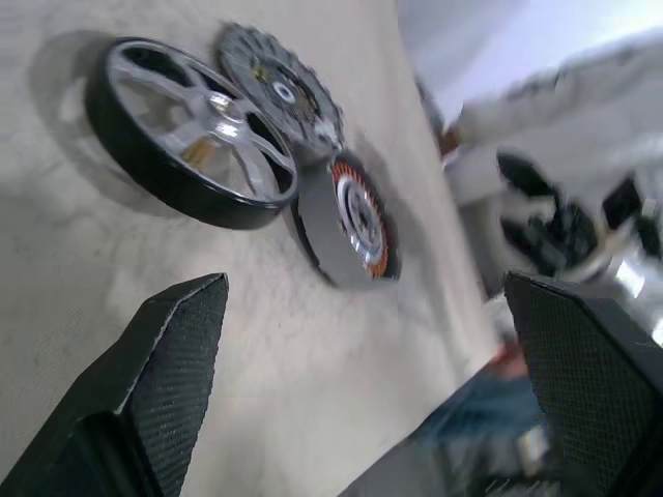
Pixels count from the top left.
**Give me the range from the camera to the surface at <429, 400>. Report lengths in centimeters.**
33.3 cm

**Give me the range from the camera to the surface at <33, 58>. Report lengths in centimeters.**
12.3 cm

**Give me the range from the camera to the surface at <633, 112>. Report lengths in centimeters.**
82.6 cm

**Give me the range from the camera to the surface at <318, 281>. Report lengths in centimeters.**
23.2 cm

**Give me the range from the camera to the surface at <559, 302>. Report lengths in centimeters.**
7.8 cm

